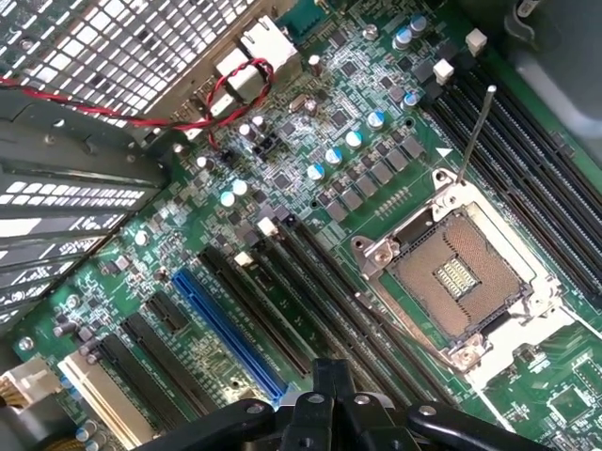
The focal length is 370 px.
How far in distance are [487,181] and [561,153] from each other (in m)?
0.037

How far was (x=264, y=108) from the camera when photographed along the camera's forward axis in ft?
0.671

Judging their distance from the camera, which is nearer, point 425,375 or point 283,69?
point 283,69

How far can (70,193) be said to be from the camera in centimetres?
14.6

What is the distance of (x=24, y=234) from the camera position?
0.153m

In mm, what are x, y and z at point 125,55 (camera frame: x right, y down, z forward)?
(-65, -65, 137)

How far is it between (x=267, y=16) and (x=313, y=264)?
0.414ft

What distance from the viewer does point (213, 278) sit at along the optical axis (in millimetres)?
213

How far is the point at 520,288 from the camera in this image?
0.195 meters

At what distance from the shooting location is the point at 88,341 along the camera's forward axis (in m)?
0.217

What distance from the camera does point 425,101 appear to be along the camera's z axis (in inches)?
7.37

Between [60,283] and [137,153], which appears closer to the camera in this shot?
[137,153]

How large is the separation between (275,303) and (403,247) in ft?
0.252

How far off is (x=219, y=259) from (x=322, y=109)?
10.0 cm

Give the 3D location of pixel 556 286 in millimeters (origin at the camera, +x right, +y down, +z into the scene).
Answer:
(136, 30, 194)

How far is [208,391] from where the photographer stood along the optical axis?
0.217 m

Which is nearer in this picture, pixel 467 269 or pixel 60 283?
pixel 467 269

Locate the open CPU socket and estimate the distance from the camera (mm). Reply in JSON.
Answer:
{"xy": [460, 273], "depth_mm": 199}
